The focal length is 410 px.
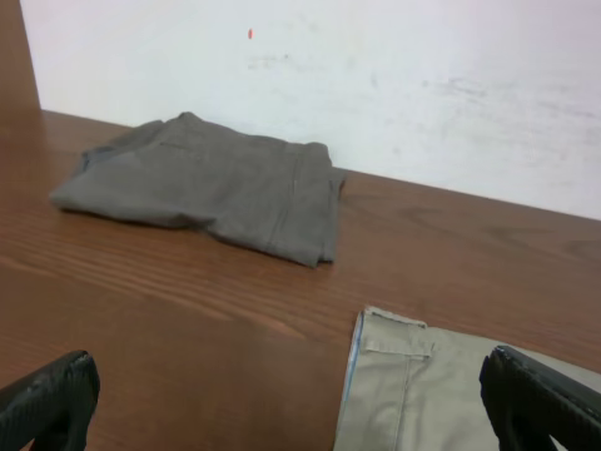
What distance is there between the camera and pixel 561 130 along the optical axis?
0.526 m

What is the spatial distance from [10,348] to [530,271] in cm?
48.6

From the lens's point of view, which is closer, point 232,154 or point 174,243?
point 174,243

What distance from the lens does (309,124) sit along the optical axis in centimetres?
58.2

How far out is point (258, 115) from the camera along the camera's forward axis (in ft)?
1.938

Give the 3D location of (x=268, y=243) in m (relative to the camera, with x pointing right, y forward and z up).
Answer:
(-0.031, 0.398, -0.018)

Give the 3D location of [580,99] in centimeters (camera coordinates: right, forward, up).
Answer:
(34.5, 50.5, 15.5)

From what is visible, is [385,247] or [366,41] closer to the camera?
[385,247]

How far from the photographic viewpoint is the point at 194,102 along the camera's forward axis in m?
0.600

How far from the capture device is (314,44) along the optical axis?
530mm

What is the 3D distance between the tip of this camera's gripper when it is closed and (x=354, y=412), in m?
0.200

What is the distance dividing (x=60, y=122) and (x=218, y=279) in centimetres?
45.0

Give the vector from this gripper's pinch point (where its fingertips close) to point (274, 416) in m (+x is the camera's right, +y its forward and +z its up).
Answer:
(-0.013, 0.167, -0.090)

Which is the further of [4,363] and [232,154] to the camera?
[232,154]

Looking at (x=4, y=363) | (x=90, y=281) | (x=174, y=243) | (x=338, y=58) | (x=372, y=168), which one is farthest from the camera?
(x=372, y=168)

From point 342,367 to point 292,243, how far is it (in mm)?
138

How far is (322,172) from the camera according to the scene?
0.505 meters

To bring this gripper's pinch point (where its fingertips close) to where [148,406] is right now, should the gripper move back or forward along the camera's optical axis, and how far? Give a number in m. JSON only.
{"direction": "forward", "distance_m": 0.161}

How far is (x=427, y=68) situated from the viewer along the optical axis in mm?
519

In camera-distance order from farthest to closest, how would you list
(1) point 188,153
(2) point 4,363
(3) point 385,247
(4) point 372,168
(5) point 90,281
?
1. (4) point 372,168
2. (1) point 188,153
3. (3) point 385,247
4. (5) point 90,281
5. (2) point 4,363

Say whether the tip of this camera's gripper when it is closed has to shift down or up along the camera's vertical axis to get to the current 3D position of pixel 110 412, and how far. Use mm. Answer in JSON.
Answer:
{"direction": "down", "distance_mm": 83}

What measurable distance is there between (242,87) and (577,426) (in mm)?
572

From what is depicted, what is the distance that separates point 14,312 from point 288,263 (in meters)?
0.231

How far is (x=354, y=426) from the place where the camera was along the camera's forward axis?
10.32 inches

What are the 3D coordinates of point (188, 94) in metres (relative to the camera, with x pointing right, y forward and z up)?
(-0.165, 0.595, 0.193)

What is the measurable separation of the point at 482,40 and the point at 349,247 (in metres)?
0.303

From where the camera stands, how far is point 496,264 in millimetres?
447
